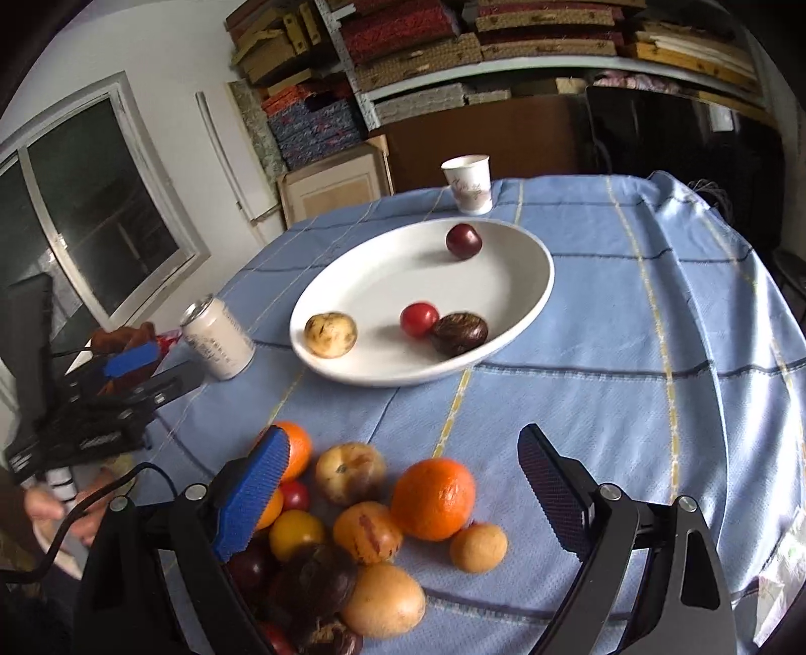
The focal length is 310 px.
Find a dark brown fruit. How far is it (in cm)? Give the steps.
Pixel: (460, 333)
Opposite edges: (436, 342), (485, 321)
Size in the image = √((485 − 436)² + (342 − 321)²) = 53 px
Physical size ≈ 4.0 cm
Distance from the camera = focal length × physical size ÷ size in the image = 310 × 4.0 ÷ 53 = 23.4 cm
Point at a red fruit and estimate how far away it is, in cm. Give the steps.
Pixel: (418, 319)
Opposite edges: (405, 332), (432, 305)
Size in the image = √((432 − 405)² + (332 − 305)²) = 38 px
Physical size ≈ 3.1 cm
Distance from the camera = focal length × physical size ÷ size in the image = 310 × 3.1 ÷ 38 = 25.3 cm
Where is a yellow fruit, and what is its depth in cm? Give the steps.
Pixel: (330, 334)
Opposite edges: (303, 335), (357, 335)
Size in the image = 357 − 303 = 54 px
Physical size ≈ 4.6 cm
Distance from the camera = focal length × physical size ÷ size in the image = 310 × 4.6 ÷ 54 = 26.4 cm
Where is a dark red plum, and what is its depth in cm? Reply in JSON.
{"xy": [464, 241], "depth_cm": 32.3}
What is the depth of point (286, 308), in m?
0.40
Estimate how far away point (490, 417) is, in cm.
19.9
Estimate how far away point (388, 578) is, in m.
0.12
